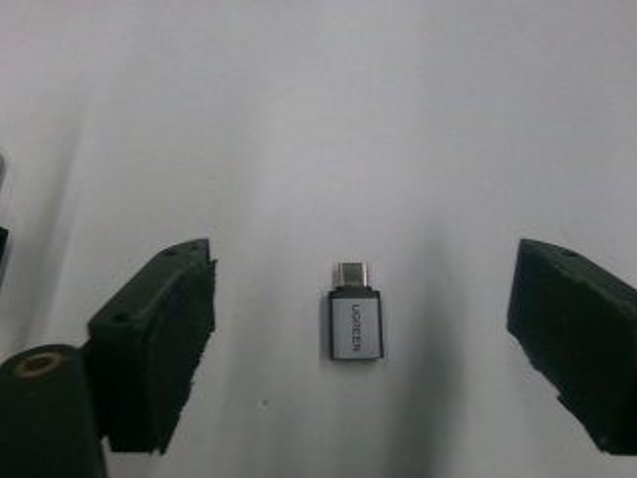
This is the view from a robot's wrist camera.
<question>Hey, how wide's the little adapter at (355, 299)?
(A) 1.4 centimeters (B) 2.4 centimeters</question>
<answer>A</answer>
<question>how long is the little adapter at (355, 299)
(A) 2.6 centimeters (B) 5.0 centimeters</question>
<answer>A</answer>
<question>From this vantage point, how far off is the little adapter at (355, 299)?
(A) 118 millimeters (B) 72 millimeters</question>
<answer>A</answer>
